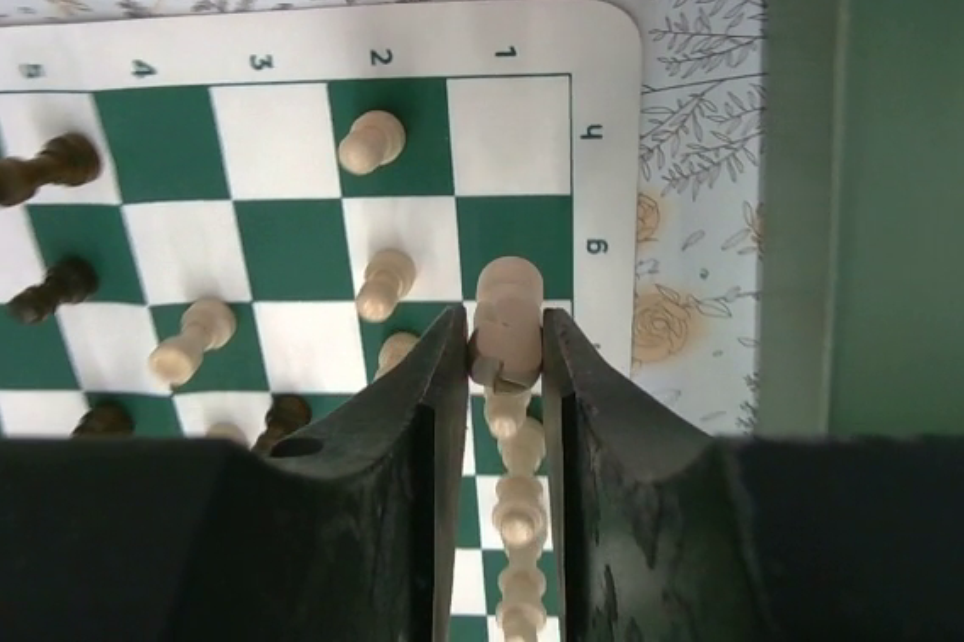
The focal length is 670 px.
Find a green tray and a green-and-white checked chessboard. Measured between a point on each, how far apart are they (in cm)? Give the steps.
Green tray: pixel (903, 260), depth ≈ 21.3 cm
Green-and-white checked chessboard: pixel (218, 116), depth ≈ 20.8 cm
Difference in the image plane ≈ 22.4 cm
Depth difference = 21.3 - 20.8 = 0.5 cm
Total distance = sqrt(difference in the image plane^2 + depth difference^2) = sqrt(22.4^2 + 0.5^2) = 22.4 cm
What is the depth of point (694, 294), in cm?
22.3
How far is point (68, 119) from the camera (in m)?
0.210
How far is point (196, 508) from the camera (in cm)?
3.2
